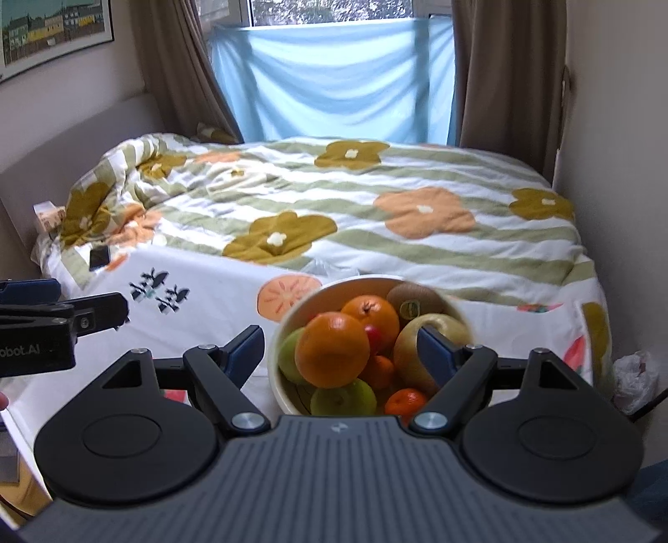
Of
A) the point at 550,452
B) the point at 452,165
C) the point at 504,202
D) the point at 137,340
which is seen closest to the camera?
the point at 550,452

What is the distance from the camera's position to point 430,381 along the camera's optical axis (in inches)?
9.18

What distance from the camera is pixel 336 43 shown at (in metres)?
1.26

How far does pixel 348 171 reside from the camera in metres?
1.07

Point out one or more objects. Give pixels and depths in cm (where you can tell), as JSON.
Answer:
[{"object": "small mandarin", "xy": [405, 403], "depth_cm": 22.4}, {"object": "kiwi", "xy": [413, 299], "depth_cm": 30.2}, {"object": "yellow apple", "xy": [413, 355]}, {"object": "cream bowl", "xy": [284, 330], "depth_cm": 30.0}, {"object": "dark phone", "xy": [99, 257], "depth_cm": 80.9}, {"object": "flowered quilt", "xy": [376, 217], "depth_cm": 82.2}]

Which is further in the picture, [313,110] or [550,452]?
[313,110]

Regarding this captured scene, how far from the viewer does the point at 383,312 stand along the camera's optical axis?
0.28m

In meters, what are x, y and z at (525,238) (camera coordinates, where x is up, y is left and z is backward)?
(0.051, -0.484, -0.698)

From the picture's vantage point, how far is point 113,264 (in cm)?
45.4

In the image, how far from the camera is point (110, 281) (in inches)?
16.72

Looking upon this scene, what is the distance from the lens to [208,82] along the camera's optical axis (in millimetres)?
1421

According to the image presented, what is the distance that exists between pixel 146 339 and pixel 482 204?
0.89 m

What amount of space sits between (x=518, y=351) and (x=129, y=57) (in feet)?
6.88

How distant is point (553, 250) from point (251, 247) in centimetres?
77.4

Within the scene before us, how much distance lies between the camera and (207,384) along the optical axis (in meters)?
0.07

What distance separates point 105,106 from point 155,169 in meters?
0.60

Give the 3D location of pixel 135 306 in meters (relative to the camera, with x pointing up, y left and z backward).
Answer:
(-0.071, 0.295, -0.381)

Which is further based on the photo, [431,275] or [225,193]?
[225,193]
